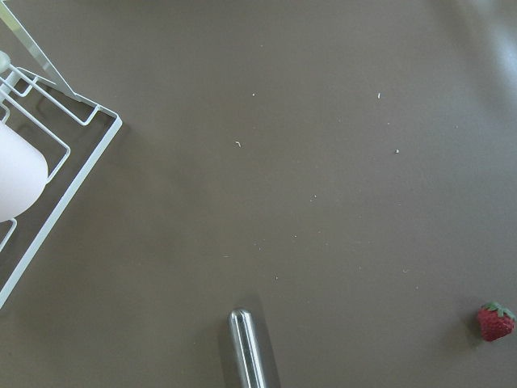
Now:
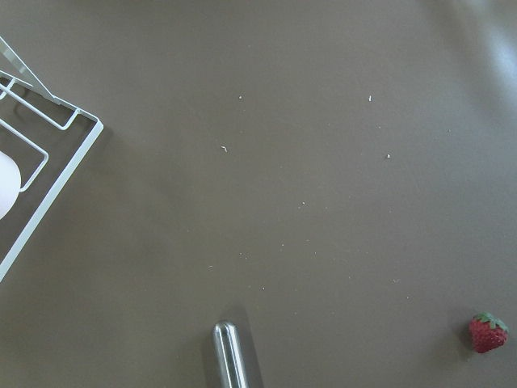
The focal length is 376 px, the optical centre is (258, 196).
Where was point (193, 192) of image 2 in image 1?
[208, 185]
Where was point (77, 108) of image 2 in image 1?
[97, 105]
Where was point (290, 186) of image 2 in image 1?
[302, 179]
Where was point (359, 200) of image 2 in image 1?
[369, 193]
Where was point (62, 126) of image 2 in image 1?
[83, 122]
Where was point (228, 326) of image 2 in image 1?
[243, 313]
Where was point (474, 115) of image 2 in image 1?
[480, 111]
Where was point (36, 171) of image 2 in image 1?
[59, 165]
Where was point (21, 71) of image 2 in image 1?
[44, 68]
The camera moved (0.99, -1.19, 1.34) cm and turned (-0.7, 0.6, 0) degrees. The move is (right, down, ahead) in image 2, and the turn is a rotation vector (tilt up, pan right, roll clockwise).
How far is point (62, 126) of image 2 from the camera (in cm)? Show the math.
Match in image 1: (83, 122)
Lens distortion: small
With the camera's turn undone = (83, 122) rotated by (0.7, -0.6, 0) degrees = (78, 117)
Shift in x = 78 - 62 = 16 px
Pixels from centre = 78 - 258 = -180 px
Depth = (focal length × move right - pixels from centre × move ahead) / shift = (376 × 0.99 - (-180) × 1.34) / 16 = (372.24 - (-241.2)) / 16 = 613.44 / 16 = 38.3 cm
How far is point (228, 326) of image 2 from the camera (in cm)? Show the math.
Match in image 1: (243, 313)
Lens distortion: small
With the camera's turn undone = (243, 313) rotated by (0.7, -0.6, 0) degrees = (239, 308)
Shift in y = 308 - 326 = -18 px
Pixels from centre = 308 - 196 = 112 px
Depth = (focal length × move down - pixels from centre × move ahead) / shift = (376 × (-1.19) - 112 × 1.34) / (-18) = (-447.44 - 150.08) / (-18) = -597.52 / (-18) = 33.2 cm
